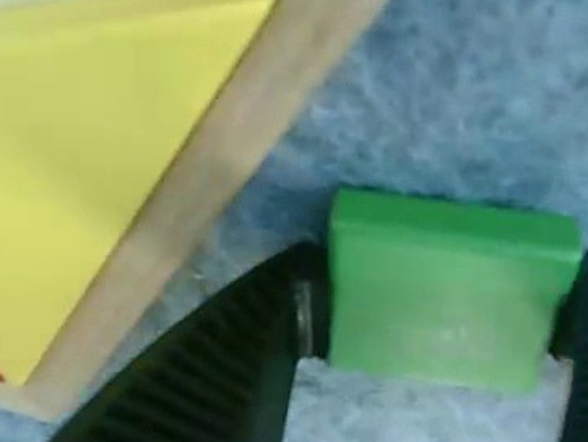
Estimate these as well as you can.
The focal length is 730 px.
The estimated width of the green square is 1.3 inches.
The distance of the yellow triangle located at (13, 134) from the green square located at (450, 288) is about 2.4 inches.
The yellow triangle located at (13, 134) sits 3.6 inches from the camera.
